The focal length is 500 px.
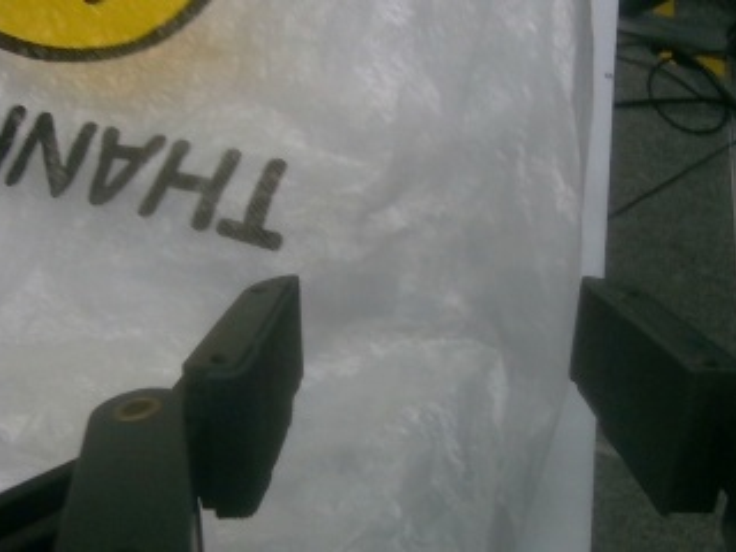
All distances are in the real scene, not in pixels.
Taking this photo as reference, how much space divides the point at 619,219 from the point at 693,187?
0.626 ft

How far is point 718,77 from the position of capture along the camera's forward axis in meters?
1.101

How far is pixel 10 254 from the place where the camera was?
17.0cm

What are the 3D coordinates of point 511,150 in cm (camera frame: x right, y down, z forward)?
(5.5, -4.8, 19.0)

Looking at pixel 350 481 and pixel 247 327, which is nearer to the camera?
pixel 247 327

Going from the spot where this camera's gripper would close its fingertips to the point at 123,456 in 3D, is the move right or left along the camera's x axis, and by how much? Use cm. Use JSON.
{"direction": "left", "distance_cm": 4.3}

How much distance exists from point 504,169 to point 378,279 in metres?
0.066

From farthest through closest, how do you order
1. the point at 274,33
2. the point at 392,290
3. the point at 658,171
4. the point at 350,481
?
the point at 658,171, the point at 274,33, the point at 392,290, the point at 350,481

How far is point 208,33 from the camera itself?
210mm

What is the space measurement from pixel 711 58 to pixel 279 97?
1326mm

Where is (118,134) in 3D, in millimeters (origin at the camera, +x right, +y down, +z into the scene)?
(-92, -52, 189)

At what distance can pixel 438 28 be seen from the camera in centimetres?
20.8

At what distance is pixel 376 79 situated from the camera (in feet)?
0.663

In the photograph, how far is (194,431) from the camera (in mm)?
71

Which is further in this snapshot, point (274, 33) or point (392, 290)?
point (274, 33)

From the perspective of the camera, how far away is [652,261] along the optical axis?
0.917 meters

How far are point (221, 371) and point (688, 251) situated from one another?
1.069 m

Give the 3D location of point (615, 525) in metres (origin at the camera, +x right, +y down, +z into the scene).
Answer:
(0.361, 0.364, 0.707)

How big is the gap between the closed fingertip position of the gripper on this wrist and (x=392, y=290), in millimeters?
55

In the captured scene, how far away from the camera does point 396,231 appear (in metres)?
0.175

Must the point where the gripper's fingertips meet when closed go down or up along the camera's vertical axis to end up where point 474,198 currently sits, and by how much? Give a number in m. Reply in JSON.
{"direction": "up", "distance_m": 0.035}

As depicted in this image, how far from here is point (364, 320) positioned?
16.2 cm

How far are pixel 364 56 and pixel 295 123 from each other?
0.044 m

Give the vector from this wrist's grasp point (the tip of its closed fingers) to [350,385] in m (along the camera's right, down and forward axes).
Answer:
(-0.020, 0.027, 0.042)

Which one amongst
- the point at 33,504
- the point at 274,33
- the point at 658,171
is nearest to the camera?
the point at 33,504

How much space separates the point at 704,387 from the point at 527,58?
0.181m

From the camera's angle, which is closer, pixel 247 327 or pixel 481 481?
pixel 247 327
